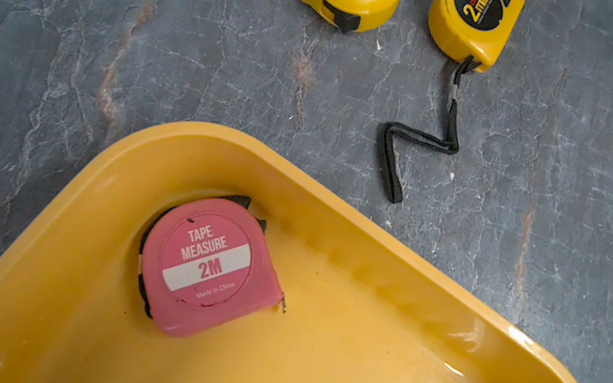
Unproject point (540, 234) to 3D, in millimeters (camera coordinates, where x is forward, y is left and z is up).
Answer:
(254, -150, -26)

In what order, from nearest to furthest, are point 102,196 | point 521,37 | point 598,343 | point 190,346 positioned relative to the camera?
point 102,196, point 190,346, point 598,343, point 521,37

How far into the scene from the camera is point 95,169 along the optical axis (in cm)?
16.8

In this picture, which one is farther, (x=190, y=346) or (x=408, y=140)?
(x=408, y=140)

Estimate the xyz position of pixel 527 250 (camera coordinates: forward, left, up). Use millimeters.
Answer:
(251, -140, -35)

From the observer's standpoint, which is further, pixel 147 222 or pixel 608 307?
pixel 608 307

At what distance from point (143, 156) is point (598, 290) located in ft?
0.89

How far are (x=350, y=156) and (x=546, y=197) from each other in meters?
0.13

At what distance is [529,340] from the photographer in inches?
6.61

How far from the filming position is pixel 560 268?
0.25 metres

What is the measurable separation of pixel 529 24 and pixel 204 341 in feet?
0.98

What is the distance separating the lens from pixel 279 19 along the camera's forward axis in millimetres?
273

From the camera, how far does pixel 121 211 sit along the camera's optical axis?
0.639 feet

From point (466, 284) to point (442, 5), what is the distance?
0.16 meters

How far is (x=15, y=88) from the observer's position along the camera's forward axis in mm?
242

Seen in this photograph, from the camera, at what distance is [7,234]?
0.22 m

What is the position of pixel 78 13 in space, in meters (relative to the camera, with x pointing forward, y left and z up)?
(0.258, 0.130, 0.097)

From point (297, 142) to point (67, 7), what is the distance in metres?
0.15

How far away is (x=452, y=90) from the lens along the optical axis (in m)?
0.26

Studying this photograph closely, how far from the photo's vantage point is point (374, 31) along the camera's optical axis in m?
0.28

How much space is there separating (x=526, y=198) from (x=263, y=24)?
0.653 feet

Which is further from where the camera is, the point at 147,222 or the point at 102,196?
the point at 147,222

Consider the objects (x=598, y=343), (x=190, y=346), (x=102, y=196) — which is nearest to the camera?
(x=102, y=196)
